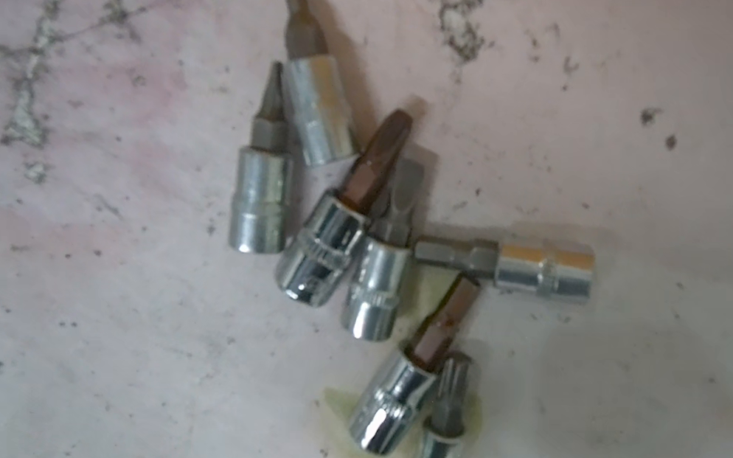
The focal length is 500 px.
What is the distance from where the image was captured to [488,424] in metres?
0.11

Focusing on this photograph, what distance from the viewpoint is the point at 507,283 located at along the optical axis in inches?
3.57

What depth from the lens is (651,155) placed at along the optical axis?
8.7 cm

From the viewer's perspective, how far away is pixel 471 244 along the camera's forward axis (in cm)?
9.4

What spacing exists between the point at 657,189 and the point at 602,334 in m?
0.03

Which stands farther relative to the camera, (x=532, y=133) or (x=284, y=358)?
(x=284, y=358)

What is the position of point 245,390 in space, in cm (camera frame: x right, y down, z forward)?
(-2.5, 3.4, 11.8)

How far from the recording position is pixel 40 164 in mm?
116

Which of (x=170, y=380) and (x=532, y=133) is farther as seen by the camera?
(x=170, y=380)

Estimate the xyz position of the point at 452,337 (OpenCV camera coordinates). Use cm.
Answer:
(1.8, 2.0, 9.7)

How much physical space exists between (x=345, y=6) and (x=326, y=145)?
25 millimetres

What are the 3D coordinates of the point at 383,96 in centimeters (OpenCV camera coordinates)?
(0.4, -2.4, 9.6)

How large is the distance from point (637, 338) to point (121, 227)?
0.362 feet

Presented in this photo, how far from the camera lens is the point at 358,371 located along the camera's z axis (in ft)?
0.36

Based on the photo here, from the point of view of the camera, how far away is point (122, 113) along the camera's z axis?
109 mm

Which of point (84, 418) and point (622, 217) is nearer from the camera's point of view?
point (622, 217)

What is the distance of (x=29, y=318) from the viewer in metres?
0.12

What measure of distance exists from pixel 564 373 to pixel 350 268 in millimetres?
50

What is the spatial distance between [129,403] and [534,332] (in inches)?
3.64

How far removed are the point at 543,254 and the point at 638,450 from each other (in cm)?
5.1

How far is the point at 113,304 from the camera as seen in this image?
0.12 meters
